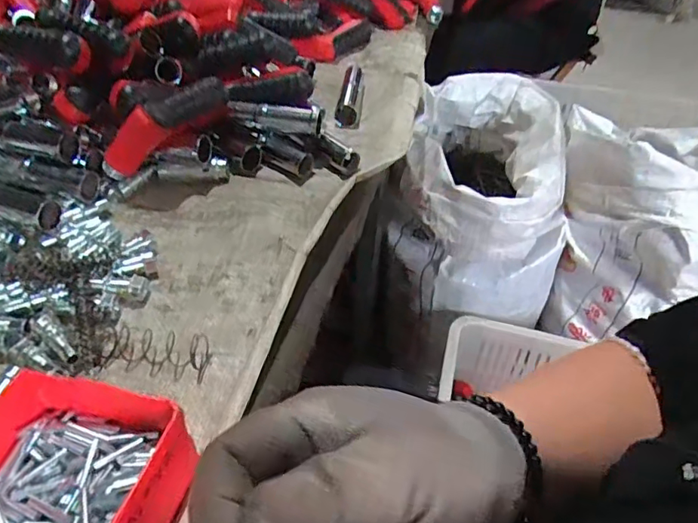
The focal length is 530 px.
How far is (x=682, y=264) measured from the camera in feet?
2.621

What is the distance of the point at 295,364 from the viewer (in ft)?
1.306

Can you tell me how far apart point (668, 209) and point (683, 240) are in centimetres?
5.7

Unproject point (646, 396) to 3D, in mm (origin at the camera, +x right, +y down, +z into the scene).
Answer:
(175, 80, 312)

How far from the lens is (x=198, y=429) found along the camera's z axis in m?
0.343

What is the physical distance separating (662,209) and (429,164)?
1.126 ft

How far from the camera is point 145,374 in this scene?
373 mm

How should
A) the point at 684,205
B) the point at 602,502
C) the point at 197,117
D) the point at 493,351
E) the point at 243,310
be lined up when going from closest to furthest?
the point at 602,502, the point at 243,310, the point at 197,117, the point at 684,205, the point at 493,351

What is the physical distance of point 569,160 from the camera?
869 mm

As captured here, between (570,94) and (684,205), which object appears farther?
(570,94)

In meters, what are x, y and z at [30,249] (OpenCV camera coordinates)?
(-0.275, -0.011, 0.458)

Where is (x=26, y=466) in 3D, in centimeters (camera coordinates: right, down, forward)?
(-18.1, 11.5, 29.8)

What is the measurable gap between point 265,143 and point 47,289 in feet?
0.853

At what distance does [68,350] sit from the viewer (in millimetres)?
373

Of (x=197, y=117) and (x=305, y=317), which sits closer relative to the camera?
(x=305, y=317)

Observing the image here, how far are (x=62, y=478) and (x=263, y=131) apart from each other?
1.257ft

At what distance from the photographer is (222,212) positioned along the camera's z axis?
50.1cm

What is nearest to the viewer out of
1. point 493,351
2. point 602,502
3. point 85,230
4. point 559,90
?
point 602,502

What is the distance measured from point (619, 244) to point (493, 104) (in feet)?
1.135

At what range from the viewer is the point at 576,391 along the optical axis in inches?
12.81

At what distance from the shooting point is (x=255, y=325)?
399 millimetres

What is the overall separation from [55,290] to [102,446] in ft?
0.519
